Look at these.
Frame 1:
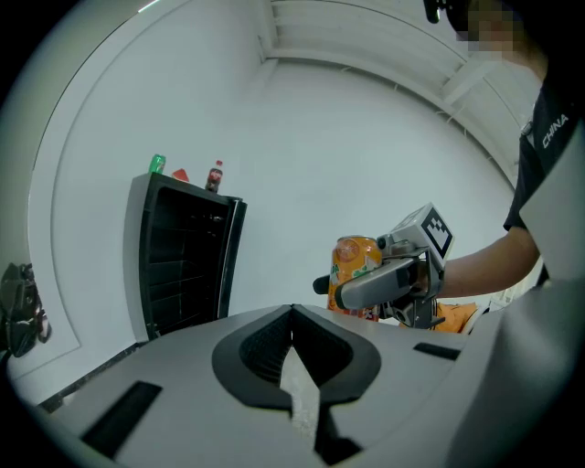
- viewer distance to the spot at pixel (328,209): 83 cm
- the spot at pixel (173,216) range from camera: 59 cm
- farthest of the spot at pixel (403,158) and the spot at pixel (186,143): The spot at pixel (403,158)
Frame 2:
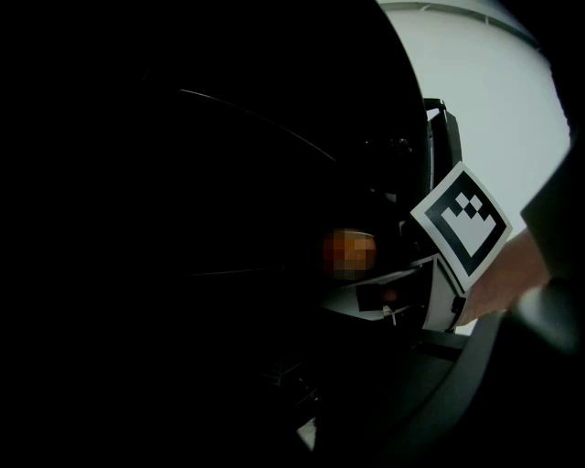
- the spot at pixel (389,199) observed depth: 20 cm
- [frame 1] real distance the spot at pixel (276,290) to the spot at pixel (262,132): 117 cm
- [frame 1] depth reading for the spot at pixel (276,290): 89 cm
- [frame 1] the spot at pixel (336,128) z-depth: 81 cm
